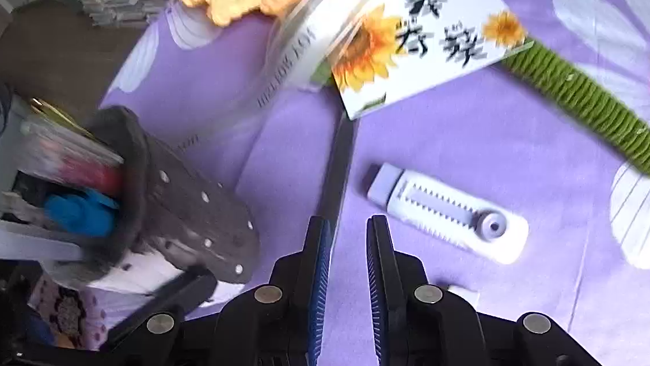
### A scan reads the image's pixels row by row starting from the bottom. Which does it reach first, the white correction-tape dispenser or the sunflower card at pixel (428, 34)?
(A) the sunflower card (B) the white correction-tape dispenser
(B)

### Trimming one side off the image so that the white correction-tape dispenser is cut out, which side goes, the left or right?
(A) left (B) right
(B)

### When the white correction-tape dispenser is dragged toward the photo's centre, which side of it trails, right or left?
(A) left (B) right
(B)

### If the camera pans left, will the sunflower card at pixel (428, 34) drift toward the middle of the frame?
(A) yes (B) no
(B)

